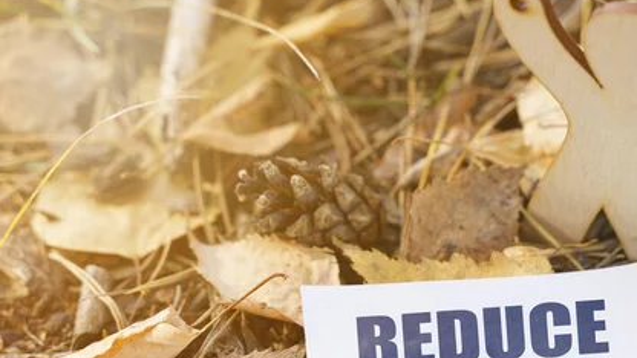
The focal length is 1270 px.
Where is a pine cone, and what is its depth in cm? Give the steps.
Pixel: (311, 202)
Edge pixels: (236, 185), (383, 221)
Apparent span = sqrt((383 - 236)^2 + (221 - 185)^2) = 151 px
True span ≈ 4.3 cm
Depth = focal length * true span / apparent span = 1270 * 4.3 / 151 = 36.2 cm
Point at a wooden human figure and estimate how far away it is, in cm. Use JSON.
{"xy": [633, 124], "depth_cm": 32.8}
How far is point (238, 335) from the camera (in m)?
0.347
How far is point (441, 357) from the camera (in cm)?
32.6
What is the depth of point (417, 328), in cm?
32.8
